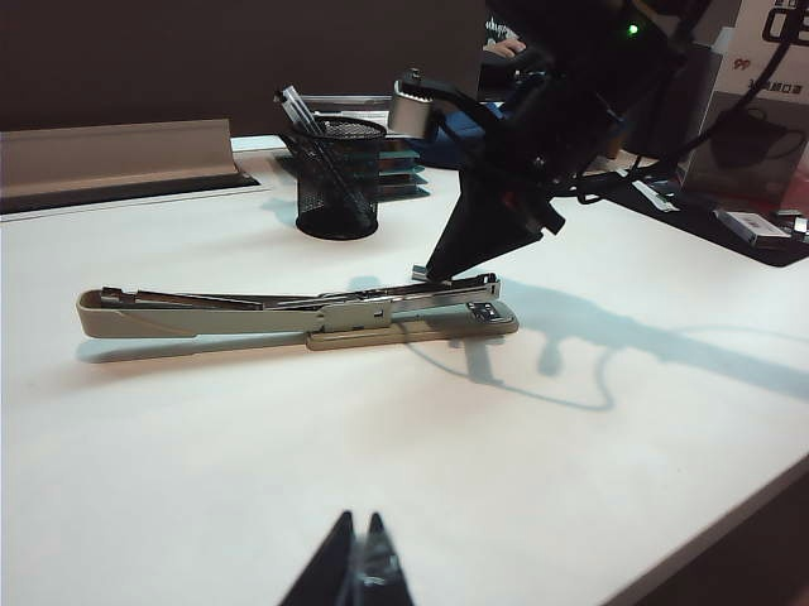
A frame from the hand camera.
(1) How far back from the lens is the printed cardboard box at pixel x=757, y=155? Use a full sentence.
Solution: The camera sees the printed cardboard box at pixel x=757, y=155 at a depth of 70.7 centimeters.
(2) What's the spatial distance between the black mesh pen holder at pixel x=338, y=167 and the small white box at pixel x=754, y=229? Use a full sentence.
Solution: The black mesh pen holder at pixel x=338, y=167 and the small white box at pixel x=754, y=229 are 44.2 centimeters apart.
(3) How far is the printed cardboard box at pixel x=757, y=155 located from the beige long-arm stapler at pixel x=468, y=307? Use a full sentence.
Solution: As the crow flies, the printed cardboard box at pixel x=757, y=155 to the beige long-arm stapler at pixel x=468, y=307 is 50.3 centimeters.
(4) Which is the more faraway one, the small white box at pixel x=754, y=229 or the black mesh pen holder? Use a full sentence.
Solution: Ranking the small white box at pixel x=754, y=229 and the black mesh pen holder by depth, the farther comes out as the small white box.
